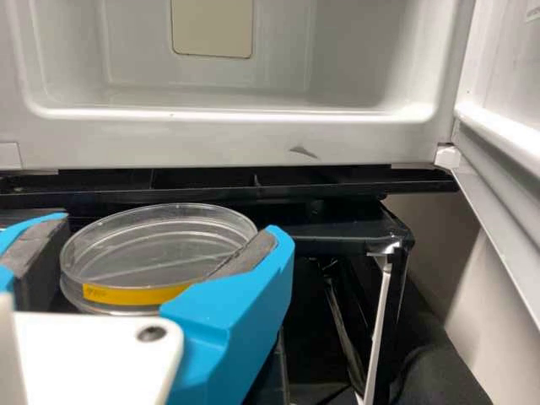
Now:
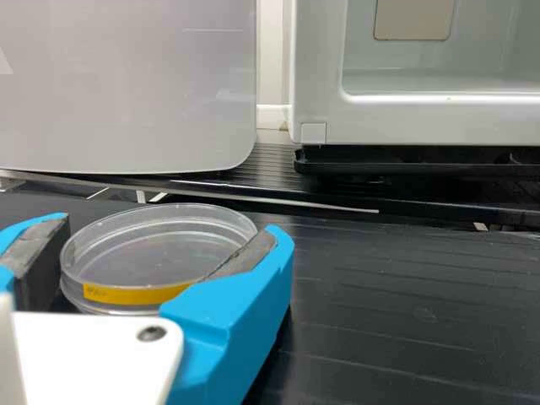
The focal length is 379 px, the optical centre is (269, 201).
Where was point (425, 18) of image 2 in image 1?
[226, 34]
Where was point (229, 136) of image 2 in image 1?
out of view
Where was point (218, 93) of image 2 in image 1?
out of view
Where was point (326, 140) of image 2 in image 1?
[22, 164]
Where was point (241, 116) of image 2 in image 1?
out of view
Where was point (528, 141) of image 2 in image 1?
[267, 162]
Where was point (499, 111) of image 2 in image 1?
[229, 130]
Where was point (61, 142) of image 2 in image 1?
out of view
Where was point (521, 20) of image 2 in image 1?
[317, 40]
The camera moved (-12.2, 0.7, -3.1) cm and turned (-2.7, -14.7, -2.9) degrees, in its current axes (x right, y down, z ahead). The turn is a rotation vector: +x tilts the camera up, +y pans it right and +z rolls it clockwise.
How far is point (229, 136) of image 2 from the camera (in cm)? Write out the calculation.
In image 1: out of view, so can't triangulate
Depth by eye ≈ 32.5 cm
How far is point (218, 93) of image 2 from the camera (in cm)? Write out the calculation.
In image 1: out of view, so can't triangulate
Depth by eye ≈ 30.9 cm
